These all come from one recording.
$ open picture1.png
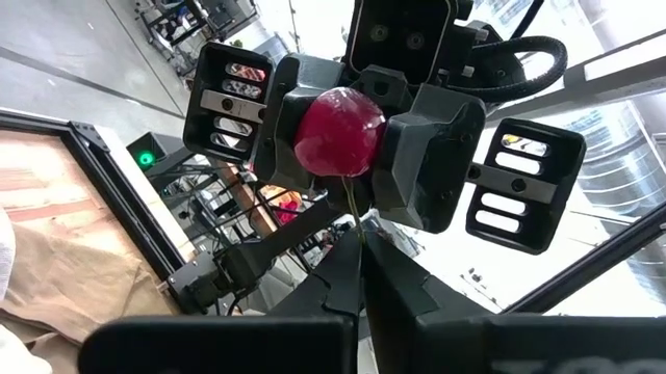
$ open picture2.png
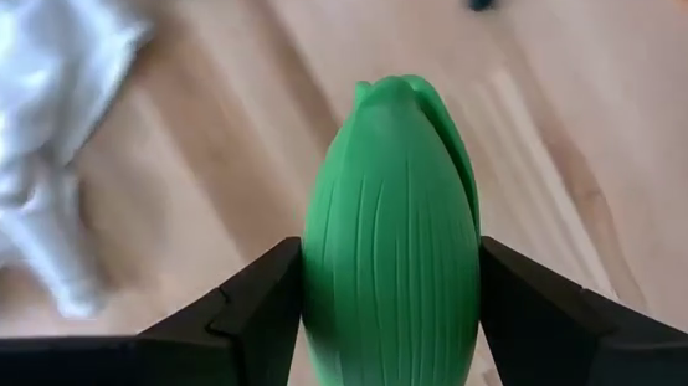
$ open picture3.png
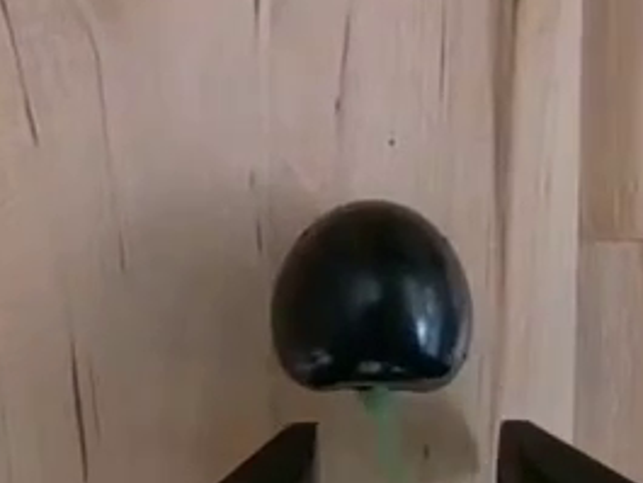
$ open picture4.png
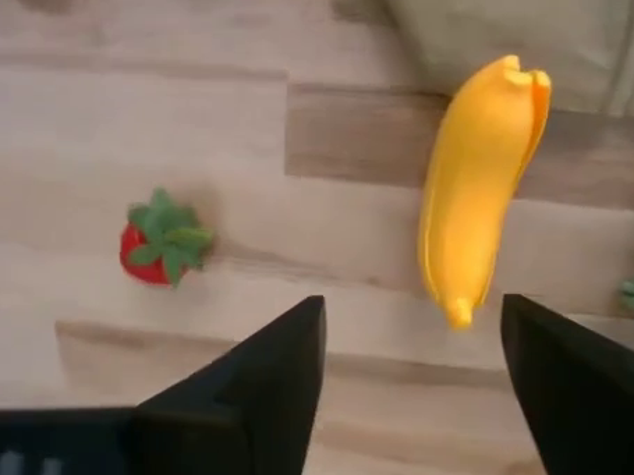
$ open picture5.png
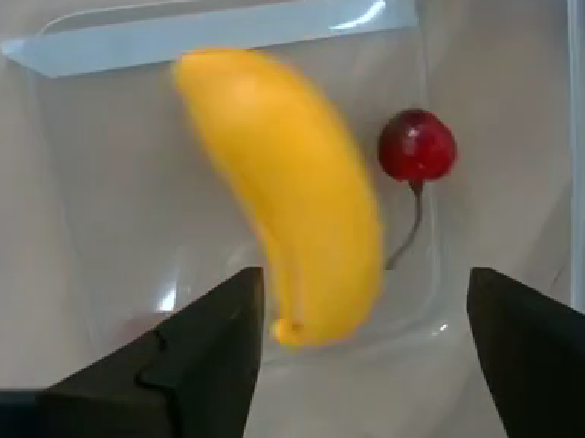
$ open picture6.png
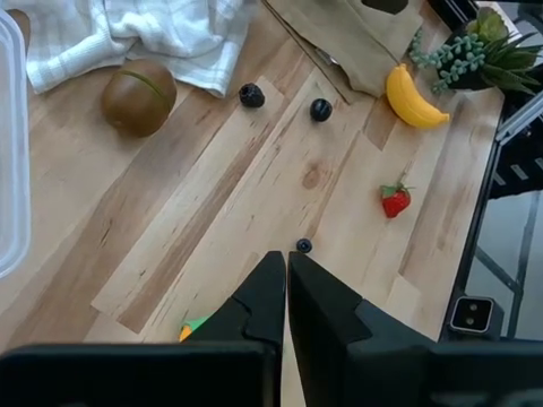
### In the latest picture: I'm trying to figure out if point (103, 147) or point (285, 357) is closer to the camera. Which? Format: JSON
{"result": "point (103, 147)"}

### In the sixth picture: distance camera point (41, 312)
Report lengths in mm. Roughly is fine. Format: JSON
{"result_mm": 257}

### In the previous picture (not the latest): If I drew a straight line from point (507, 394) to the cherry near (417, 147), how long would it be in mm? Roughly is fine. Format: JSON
{"result_mm": 85}

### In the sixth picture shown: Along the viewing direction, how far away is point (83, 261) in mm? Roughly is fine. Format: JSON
{"result_mm": 277}

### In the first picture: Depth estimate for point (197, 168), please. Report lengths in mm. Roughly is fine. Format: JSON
{"result_mm": 2119}

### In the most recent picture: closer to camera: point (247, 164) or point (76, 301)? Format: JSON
{"result": "point (76, 301)"}

